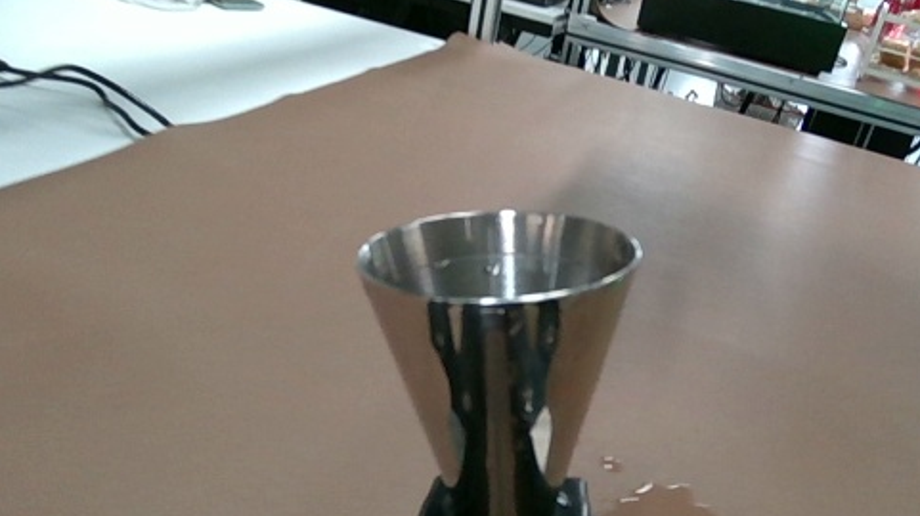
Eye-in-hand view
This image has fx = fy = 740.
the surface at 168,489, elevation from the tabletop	0.0 centimeters
